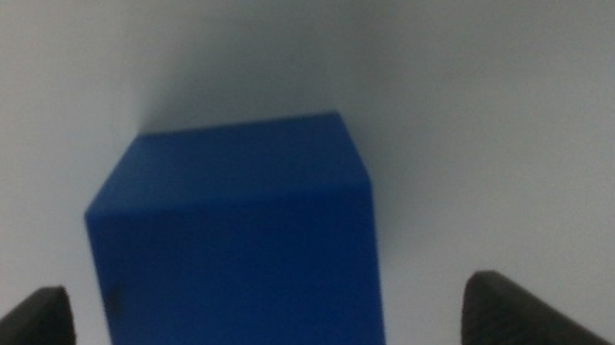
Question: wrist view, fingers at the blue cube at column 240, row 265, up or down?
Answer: The answer is up.

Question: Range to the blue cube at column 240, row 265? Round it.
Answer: Estimated at 5 inches.

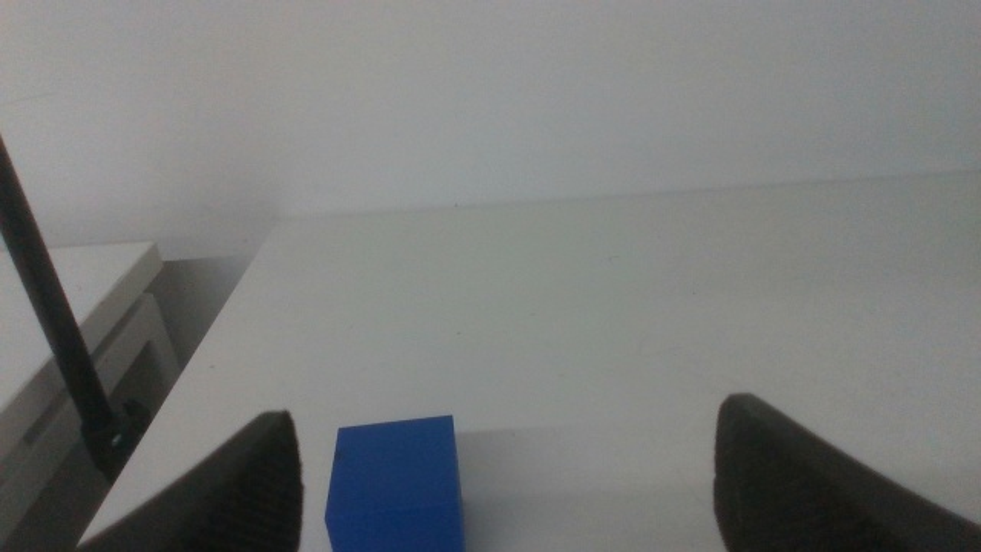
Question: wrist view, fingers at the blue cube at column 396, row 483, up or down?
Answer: The answer is down.

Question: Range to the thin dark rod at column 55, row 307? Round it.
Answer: Estimated at 18 inches.

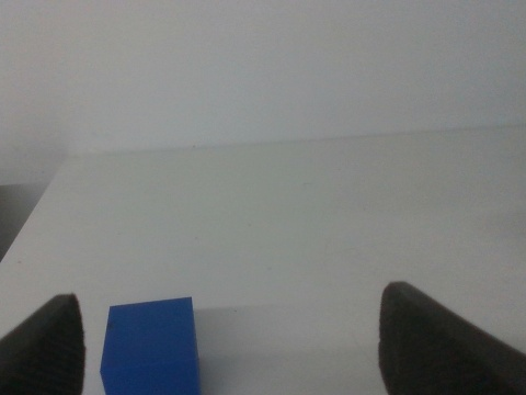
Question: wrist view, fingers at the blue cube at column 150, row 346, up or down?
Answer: The answer is down.

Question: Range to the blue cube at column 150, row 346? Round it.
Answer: Estimated at 11 inches.

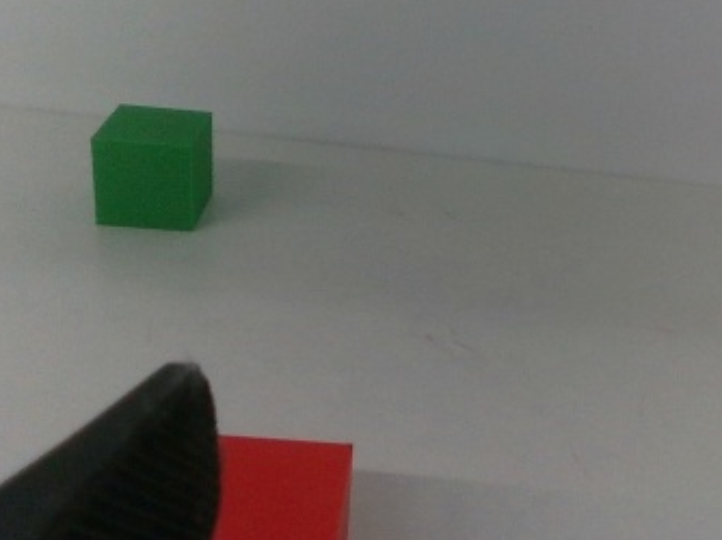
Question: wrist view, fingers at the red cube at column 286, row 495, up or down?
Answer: The answer is down.

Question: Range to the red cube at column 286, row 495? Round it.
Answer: Estimated at 11 inches.

